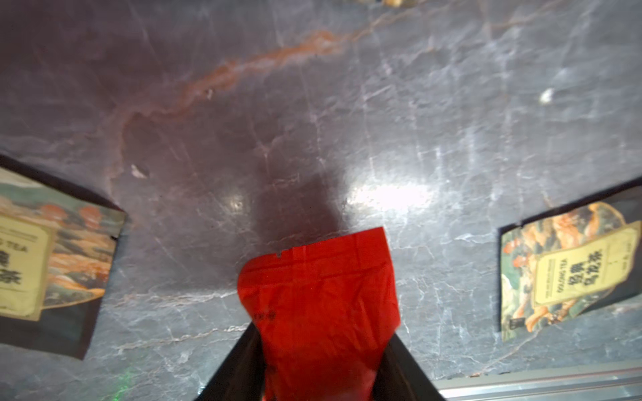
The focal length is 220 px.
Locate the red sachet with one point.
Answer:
[319, 271]

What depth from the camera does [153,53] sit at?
0.225 feet

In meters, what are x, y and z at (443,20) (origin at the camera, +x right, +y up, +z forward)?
(0.039, 0.053, 0.071)

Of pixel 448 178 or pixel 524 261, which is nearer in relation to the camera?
pixel 448 178

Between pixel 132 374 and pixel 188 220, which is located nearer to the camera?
pixel 188 220

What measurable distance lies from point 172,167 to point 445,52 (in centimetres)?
10.3

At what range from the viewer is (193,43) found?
0.224ft

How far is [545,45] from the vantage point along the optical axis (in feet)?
0.252

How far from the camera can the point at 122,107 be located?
7.4cm

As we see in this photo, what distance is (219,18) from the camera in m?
0.067

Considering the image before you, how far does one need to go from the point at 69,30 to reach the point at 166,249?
7.4cm

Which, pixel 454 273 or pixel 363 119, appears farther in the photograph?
pixel 454 273

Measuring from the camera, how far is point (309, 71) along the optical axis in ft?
0.243

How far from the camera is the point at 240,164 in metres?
0.085

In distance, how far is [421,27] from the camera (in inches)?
2.83

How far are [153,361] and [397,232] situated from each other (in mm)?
148

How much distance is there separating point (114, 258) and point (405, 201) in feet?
0.419

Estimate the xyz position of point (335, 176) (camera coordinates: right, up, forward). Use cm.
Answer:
(0.7, 0.8, 9.0)
